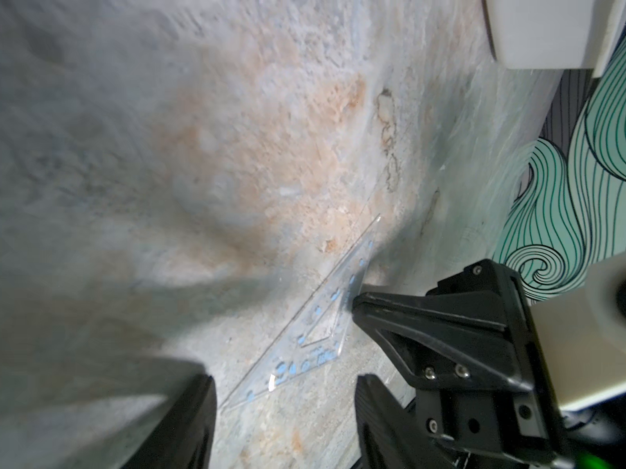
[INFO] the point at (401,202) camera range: 18.1 cm
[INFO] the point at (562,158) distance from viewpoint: 65.4 cm
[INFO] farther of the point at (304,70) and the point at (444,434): The point at (444,434)
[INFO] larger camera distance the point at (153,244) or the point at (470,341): The point at (470,341)
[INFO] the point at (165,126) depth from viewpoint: 6.1 cm
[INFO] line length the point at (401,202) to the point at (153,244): 15.3 cm
